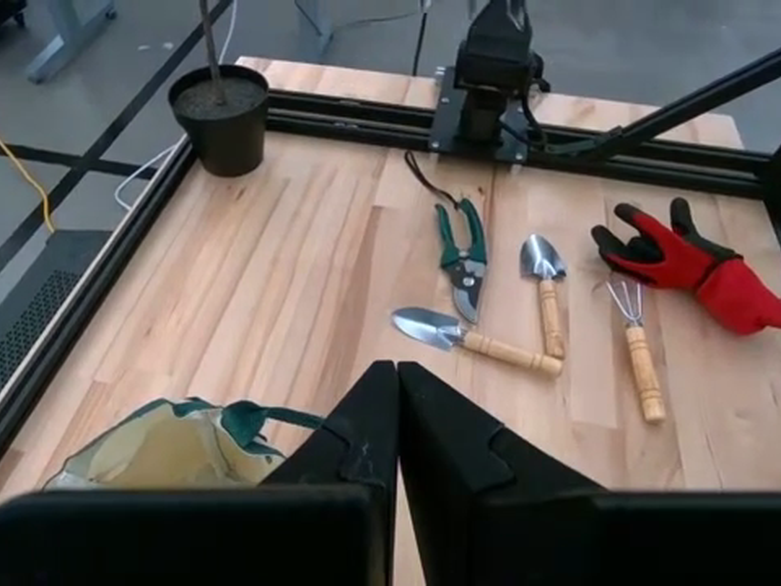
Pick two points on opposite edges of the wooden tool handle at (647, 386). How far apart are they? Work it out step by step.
Actual size: about 9.5 cm
Endpoints: (634, 325), (656, 422)
Size in the image = sqrt((656 - 634)^2 + (422 - 325)^2) = 99 px
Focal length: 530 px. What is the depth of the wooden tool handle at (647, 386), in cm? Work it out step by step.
Distance from the camera = focal length * actual size / size in the image = 530 * 9.5 / 99 = 50.9 cm
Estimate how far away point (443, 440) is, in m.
0.071
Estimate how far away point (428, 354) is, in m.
0.519
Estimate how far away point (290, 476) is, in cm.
6.2
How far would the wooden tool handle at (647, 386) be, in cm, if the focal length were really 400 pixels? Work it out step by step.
Distance from the camera = focal length * actual size / size in the image = 400 * 9.5 / 99 = 38.4 cm
